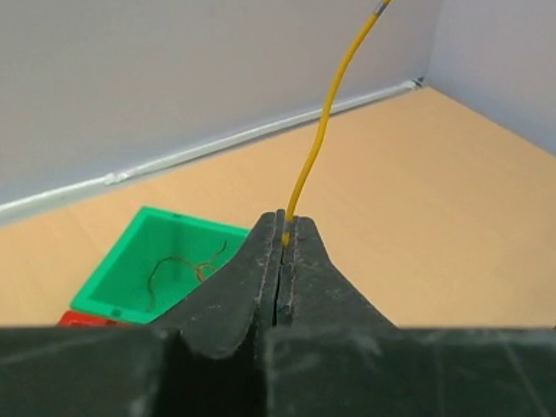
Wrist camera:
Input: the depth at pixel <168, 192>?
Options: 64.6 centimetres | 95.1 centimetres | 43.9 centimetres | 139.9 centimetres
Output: 64.6 centimetres
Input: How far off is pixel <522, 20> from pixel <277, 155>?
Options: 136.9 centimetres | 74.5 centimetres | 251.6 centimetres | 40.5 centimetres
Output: 40.5 centimetres
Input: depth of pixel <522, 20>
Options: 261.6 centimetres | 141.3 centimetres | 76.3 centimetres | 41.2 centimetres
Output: 76.3 centimetres
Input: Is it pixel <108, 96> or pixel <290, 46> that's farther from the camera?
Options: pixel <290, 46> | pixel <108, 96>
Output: pixel <290, 46>
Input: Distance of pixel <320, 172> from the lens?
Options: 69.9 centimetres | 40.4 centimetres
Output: 69.9 centimetres
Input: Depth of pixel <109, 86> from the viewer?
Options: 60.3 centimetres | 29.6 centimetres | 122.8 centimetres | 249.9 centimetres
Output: 60.3 centimetres
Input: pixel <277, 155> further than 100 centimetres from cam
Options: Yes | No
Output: No
